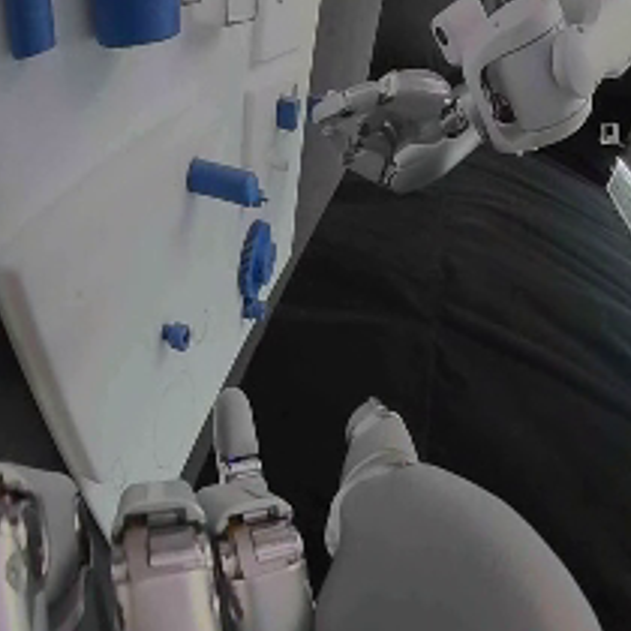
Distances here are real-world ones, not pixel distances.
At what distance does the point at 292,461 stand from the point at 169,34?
71.1 centimetres

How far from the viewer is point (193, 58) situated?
20.9 centimetres

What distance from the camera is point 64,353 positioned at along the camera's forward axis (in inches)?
5.74

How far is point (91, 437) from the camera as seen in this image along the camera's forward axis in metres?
0.17

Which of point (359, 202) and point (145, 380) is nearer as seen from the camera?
point (145, 380)

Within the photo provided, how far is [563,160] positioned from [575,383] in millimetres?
2112

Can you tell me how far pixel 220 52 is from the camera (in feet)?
0.77

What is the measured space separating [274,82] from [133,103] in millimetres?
184

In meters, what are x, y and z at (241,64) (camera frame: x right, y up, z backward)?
(-0.050, 0.139, -0.266)

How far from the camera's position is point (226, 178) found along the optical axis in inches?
8.45

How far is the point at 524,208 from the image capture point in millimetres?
1778

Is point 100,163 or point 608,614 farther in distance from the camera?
point 608,614

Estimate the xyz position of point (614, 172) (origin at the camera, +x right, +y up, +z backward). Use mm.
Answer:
(2109, 957, -2467)

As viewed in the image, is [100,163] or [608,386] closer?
[100,163]

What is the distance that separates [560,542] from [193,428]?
83.5 cm

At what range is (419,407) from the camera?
912 mm

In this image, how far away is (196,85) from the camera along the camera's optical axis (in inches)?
8.60

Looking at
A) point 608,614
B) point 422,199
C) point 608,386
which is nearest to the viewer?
point 608,614

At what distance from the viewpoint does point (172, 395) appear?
0.871 ft

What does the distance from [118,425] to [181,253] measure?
8.7 centimetres

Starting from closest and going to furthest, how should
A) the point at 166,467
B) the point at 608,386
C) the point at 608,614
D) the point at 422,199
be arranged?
1. the point at 166,467
2. the point at 608,614
3. the point at 608,386
4. the point at 422,199

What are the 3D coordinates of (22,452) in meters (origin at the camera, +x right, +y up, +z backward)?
(-0.131, -0.041, -0.151)

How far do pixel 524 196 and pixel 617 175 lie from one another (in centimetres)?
127.6
